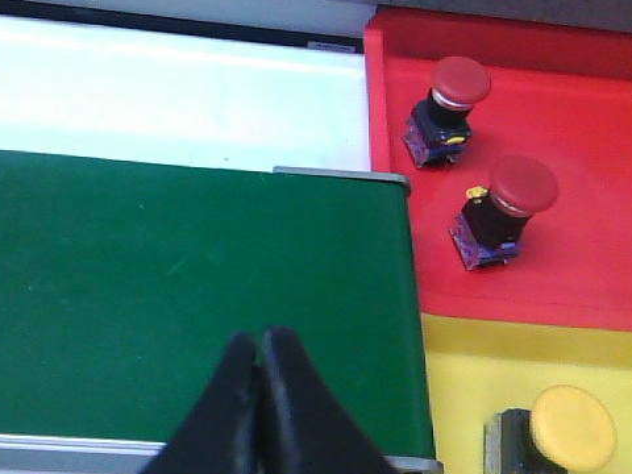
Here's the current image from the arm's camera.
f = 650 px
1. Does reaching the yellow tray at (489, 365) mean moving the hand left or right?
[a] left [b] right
[b]
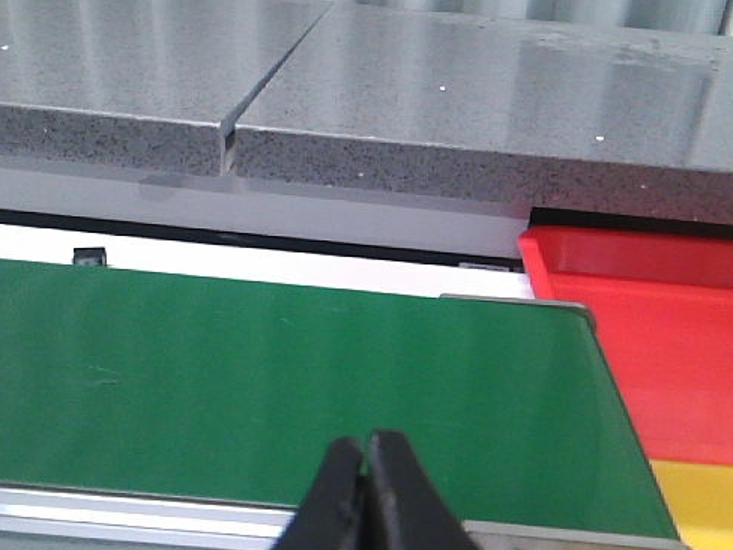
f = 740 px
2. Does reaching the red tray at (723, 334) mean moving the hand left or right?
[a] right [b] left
[a]
